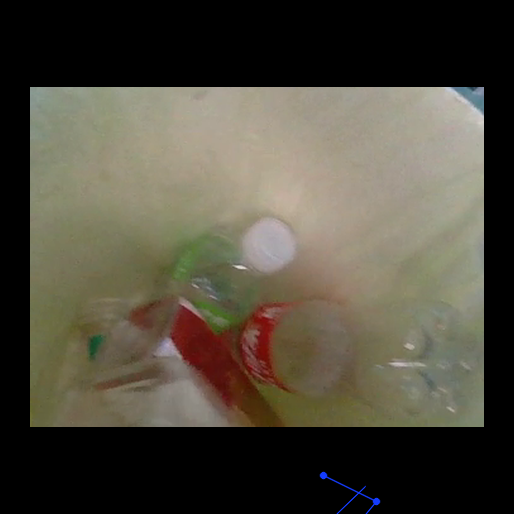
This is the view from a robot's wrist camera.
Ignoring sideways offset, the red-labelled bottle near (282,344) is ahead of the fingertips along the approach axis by 18.9 centimetres.
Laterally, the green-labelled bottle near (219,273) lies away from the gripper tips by 3.5 centimetres to the left.
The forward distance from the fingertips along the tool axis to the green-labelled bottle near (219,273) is 21.3 centimetres.
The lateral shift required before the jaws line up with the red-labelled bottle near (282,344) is 0.8 centimetres to the right.
